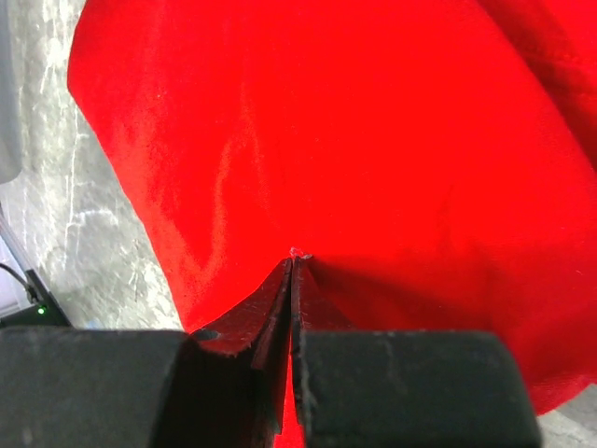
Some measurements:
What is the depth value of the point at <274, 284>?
114 mm, roughly.
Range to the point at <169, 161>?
About 187 mm from the camera.
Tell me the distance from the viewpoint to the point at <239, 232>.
Around 171 mm.
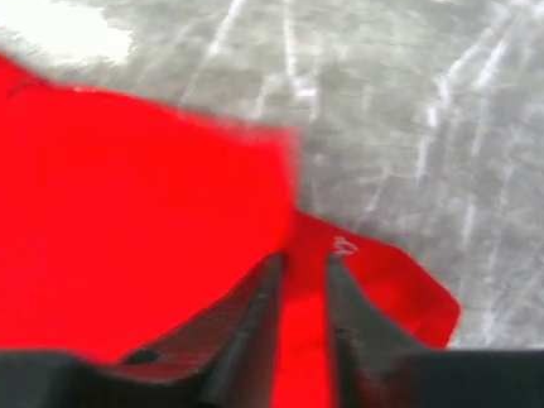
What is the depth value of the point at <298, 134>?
217 mm, roughly.
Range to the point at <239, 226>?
About 212 mm from the camera.
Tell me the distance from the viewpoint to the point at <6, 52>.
Around 207 mm.
